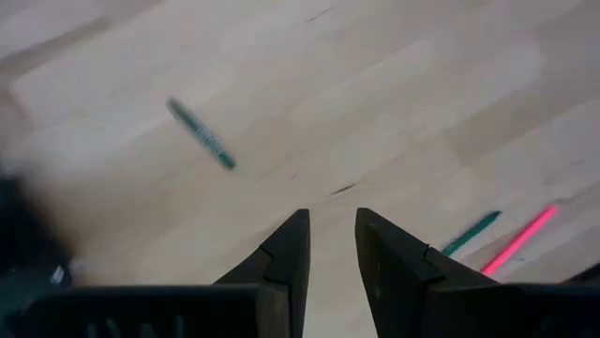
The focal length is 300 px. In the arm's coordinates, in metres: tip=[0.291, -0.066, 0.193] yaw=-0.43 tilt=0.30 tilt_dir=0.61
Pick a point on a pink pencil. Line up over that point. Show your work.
Pink pencil: pixel (534, 226)
Going straight down, the gripper lands at: (283, 172)
Offset right in the picture ≈ 0.286 m
Offset up in the picture ≈ -0.067 m
Picture right, in the arm's axes = (cos(yaw), sin(yaw)) = (cos(-0.43), sin(-0.43)) = (0.909, -0.417)
Picture up, in the arm's axes = (-sin(yaw), cos(yaw)) = (0.417, 0.909)
Move = offset right × picture right + offset up × picture up = 0.286 × (0.909, -0.417) + (-0.067) × (0.417, 0.909) = (0.232, -0.180) m
Goal = tip + move = (0.291, -0.066) + (0.232, -0.180) = (0.523, -0.246) m
Length of the move = √(0.232² + (-0.180)²) = 0.294 m
Lined up before moving (within 0.02 m)? 0.294 ≥ 0.02, so no
